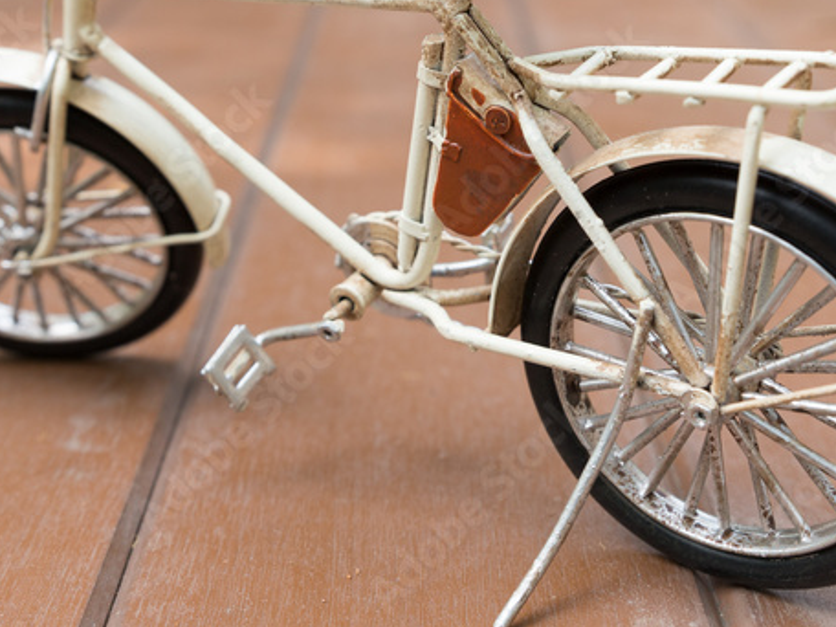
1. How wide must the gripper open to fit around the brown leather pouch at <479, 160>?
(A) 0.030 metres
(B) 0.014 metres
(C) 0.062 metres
B
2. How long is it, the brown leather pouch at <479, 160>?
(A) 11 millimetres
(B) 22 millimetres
B
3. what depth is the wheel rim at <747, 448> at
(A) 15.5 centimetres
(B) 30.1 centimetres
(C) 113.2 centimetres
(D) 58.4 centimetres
B
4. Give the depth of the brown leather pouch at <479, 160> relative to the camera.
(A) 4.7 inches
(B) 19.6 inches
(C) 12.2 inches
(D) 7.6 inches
C
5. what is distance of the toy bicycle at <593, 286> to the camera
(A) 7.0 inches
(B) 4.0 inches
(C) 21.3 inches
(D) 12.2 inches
D
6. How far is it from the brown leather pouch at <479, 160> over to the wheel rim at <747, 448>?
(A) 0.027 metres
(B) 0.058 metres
B
